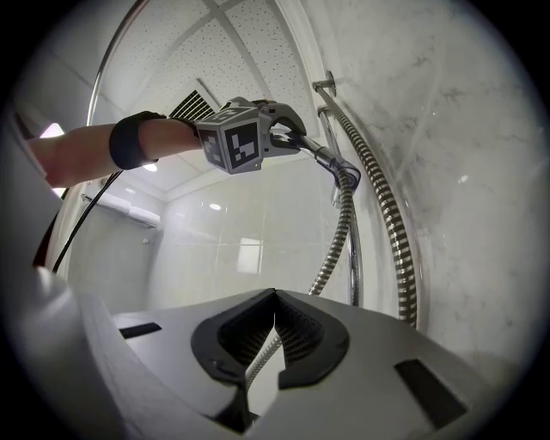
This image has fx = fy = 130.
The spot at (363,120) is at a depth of 0.150m.
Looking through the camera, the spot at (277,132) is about 0.243m away.
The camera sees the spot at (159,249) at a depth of 0.845m.
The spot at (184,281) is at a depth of 0.613m.
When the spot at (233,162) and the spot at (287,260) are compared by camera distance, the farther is the spot at (287,260).
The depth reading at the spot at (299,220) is 0.479m.
